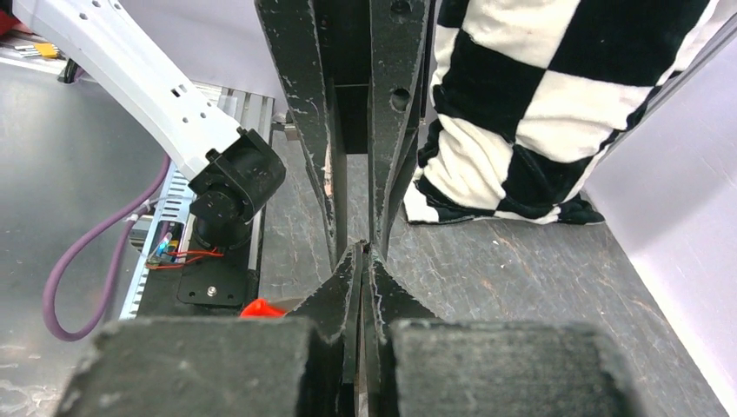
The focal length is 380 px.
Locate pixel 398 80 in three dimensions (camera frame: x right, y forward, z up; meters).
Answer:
(0.013, 0.148, 0.051)

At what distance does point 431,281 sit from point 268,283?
0.745 feet

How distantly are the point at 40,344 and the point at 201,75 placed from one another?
0.46m

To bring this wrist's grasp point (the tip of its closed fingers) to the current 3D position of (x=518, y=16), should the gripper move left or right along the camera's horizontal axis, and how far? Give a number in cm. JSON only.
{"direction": "right", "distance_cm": 18.1}

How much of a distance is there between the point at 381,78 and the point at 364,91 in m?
0.02

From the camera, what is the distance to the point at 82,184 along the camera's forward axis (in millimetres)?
452

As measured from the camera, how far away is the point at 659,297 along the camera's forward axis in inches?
26.89

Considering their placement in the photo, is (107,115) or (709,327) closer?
(107,115)

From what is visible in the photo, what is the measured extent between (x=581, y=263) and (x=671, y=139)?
30.6 cm

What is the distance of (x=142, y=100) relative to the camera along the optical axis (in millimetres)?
335

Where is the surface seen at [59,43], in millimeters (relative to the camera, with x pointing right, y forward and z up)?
(-263, 319, 142)

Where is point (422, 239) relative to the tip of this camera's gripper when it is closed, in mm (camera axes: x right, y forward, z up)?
(89, 434, -29)

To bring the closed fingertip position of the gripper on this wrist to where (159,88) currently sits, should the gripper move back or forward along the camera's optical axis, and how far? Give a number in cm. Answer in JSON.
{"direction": "forward", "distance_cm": 18.6}

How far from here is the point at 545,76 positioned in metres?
0.47

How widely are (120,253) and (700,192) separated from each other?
901 mm

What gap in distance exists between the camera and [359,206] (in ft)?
1.92

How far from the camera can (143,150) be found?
0.51 m

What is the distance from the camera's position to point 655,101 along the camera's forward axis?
2.407ft

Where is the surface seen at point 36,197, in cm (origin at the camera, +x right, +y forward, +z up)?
(-37.6, 42.3, 1.4)

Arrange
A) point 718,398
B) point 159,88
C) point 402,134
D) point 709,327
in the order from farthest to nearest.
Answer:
1. point 709,327
2. point 718,398
3. point 159,88
4. point 402,134

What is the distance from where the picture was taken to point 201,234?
1.416 ft

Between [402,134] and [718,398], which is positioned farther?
[718,398]

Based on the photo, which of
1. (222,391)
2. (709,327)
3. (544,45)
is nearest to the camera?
(222,391)

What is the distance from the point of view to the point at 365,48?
0.15m

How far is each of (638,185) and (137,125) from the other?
913 mm

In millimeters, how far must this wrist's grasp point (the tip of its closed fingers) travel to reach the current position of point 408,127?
64

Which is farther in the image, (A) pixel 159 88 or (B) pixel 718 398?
(B) pixel 718 398
